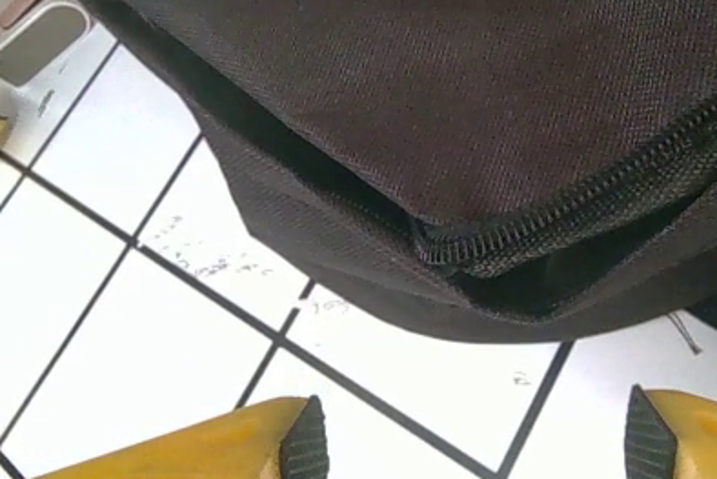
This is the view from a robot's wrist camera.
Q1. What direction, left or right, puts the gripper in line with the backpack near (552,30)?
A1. right

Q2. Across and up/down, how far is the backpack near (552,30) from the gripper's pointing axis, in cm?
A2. 1.8 to the right, then 2.9 up

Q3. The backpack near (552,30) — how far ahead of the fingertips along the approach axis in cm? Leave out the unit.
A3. 8.4

